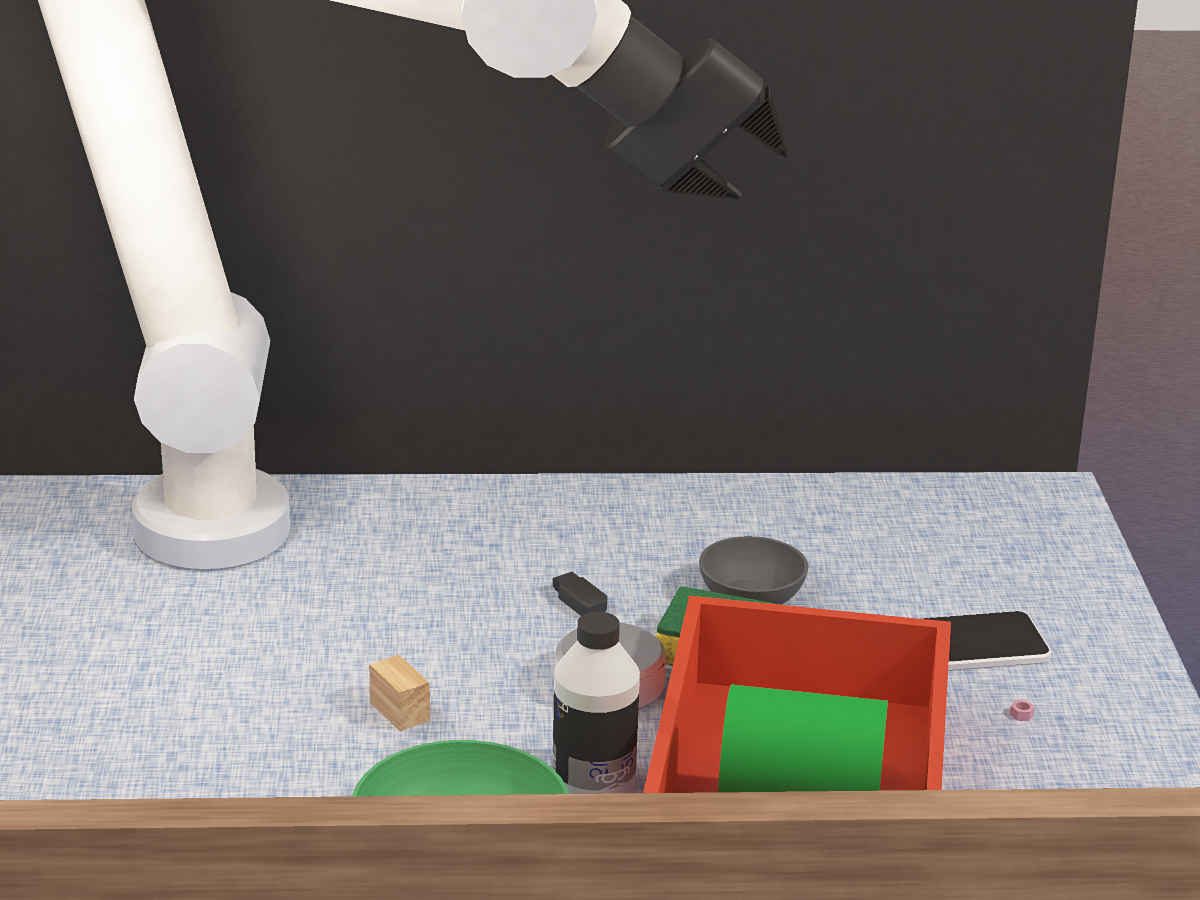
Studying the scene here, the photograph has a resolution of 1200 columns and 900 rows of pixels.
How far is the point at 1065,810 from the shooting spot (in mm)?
1041

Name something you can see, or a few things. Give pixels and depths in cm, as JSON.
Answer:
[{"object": "nut", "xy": [1022, 710], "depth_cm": 192.8}, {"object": "plug", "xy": [579, 594], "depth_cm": 204.9}]

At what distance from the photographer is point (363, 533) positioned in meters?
2.159

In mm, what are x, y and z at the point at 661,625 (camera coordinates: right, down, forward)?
(48, 138, 1976)

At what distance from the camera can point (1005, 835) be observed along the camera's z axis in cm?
104.0

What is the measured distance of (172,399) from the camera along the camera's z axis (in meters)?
2.030

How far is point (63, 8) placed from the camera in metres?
1.894

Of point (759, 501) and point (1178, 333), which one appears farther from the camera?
point (1178, 333)

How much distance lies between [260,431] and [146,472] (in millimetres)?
115

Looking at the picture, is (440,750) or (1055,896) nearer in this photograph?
(1055,896)

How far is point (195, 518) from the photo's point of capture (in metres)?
2.102

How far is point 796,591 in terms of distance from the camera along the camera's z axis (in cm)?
205.0

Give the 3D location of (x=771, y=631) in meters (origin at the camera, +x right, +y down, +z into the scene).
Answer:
(0.131, 0.139, 1.929)

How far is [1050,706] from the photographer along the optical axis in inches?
76.74

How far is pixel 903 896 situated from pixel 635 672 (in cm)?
75.0

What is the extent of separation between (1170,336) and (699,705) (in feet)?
9.991

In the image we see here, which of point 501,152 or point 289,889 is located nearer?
point 289,889

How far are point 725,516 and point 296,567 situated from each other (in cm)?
37.8
